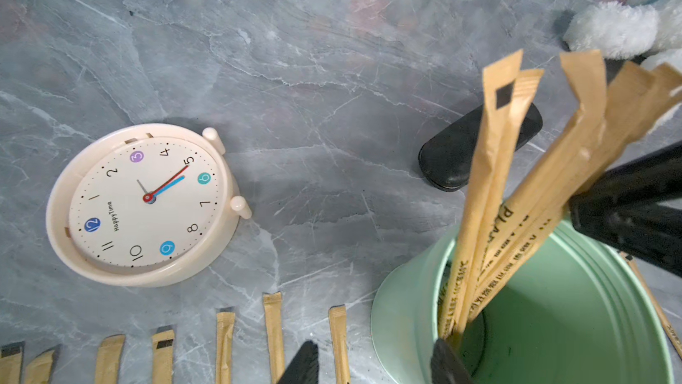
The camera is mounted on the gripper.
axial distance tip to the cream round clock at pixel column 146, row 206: 13.3 cm
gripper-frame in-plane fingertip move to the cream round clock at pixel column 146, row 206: 18.5 cm to the left / 2.1 cm down
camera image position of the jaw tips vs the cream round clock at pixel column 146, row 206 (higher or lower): lower
